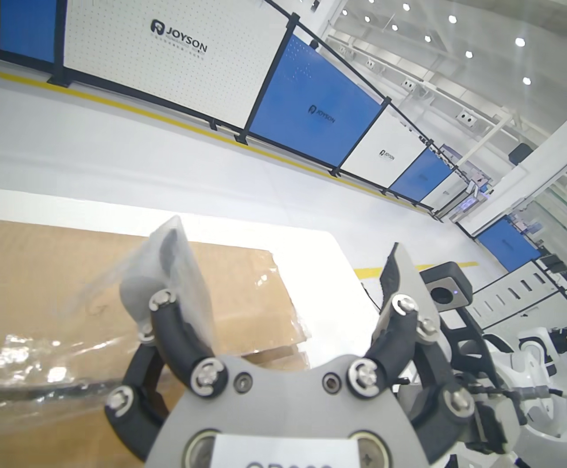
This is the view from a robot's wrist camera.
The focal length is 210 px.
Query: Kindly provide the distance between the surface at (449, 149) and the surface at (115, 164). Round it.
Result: Roughly 616 centimetres.
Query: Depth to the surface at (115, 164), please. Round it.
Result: Roughly 122 centimetres.
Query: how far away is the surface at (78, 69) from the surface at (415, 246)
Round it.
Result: 376 centimetres
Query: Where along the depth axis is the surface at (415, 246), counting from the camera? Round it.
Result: That's 275 centimetres.
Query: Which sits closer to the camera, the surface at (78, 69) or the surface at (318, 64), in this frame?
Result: The surface at (78, 69) is the nearer one.
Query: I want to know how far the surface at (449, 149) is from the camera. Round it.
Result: About 475 centimetres from the camera.
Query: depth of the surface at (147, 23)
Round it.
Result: That's 134 centimetres.
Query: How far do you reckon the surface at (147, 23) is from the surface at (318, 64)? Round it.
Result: About 138 centimetres, straight-line.
